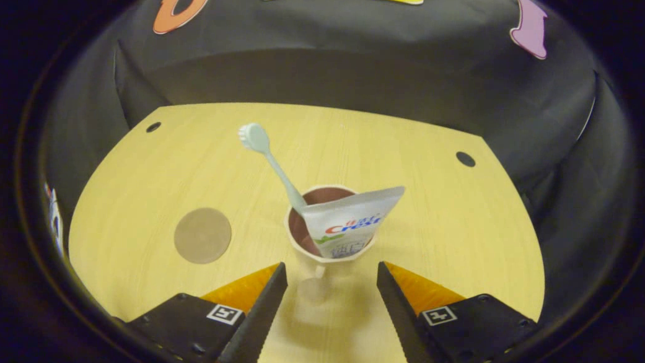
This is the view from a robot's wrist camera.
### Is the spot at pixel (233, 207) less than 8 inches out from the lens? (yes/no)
No

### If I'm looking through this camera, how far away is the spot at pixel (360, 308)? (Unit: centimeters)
~18 centimeters

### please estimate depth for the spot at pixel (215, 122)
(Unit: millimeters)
~429 millimeters

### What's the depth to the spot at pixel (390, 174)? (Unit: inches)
~13 inches

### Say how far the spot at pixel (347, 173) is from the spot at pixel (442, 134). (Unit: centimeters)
~32 centimeters

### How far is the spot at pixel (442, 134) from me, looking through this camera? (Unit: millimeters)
~438 millimeters

